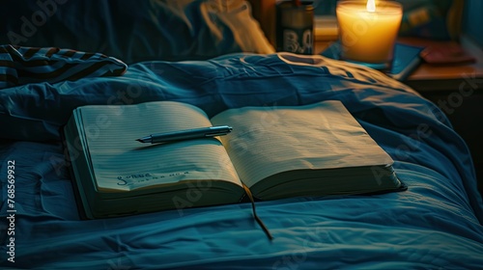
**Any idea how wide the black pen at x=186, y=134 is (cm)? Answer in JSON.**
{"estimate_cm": 0.9}

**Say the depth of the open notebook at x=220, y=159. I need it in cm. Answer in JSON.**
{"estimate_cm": 99.2}

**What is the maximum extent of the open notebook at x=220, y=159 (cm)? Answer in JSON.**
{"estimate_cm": 28.9}

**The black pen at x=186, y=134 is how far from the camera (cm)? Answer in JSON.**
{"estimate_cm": 101.4}

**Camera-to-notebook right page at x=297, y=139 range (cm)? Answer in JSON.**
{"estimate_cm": 104.9}

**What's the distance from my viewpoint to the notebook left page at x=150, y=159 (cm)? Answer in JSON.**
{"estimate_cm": 98.5}

